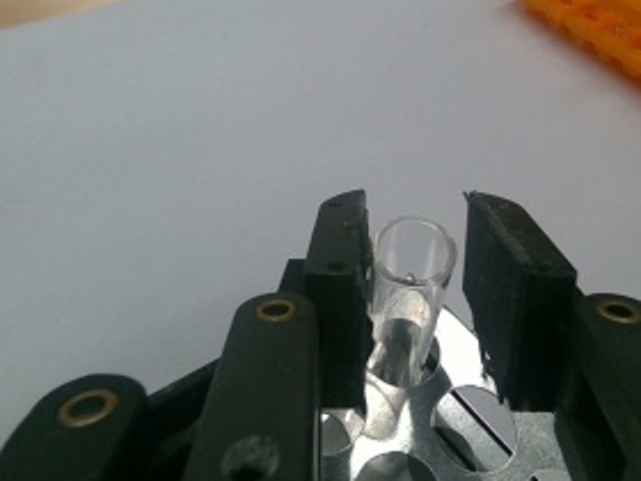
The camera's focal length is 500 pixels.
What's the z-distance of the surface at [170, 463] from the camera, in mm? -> The camera is 64 mm from the surface at [170, 463].
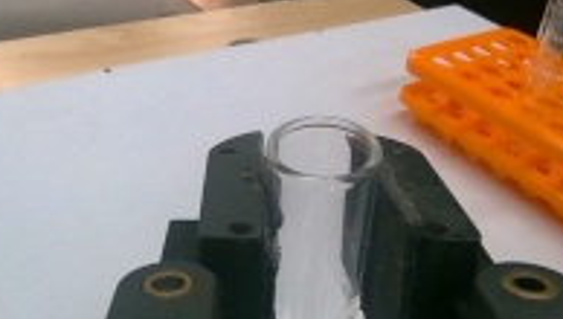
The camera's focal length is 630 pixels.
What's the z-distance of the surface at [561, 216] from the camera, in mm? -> The camera is 380 mm from the surface at [561, 216].
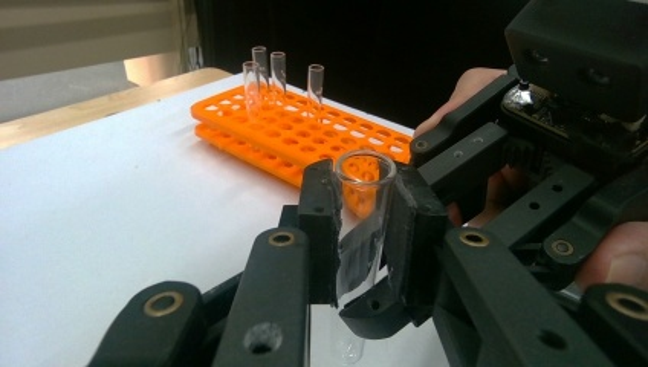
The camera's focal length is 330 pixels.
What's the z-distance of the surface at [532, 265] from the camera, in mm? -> The camera is 103 mm from the surface at [532, 265].
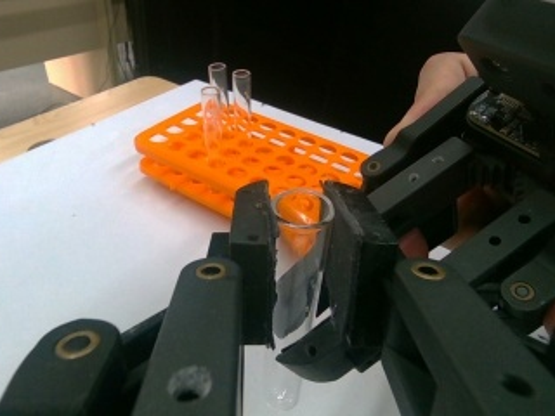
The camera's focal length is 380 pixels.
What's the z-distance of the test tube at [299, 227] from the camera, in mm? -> The camera is 89 mm from the test tube at [299, 227].
